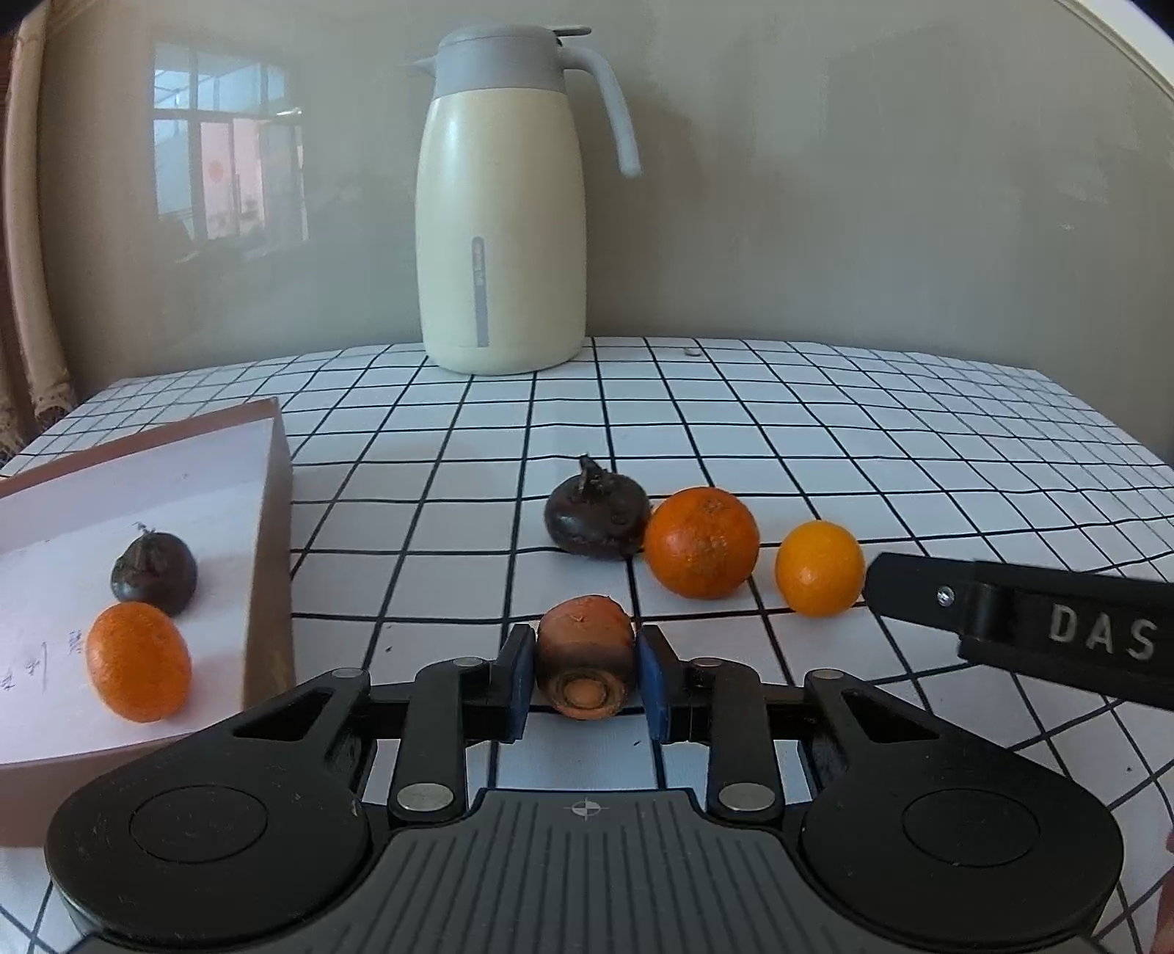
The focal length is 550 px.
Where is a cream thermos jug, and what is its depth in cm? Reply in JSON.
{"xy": [499, 180], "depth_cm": 32.2}
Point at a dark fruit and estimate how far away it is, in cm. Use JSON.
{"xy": [596, 514], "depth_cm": 21.1}
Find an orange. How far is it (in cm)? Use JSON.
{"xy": [821, 558], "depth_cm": 17.9}
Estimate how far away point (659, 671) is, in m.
0.110
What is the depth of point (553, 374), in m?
0.401
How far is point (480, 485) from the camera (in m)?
0.269
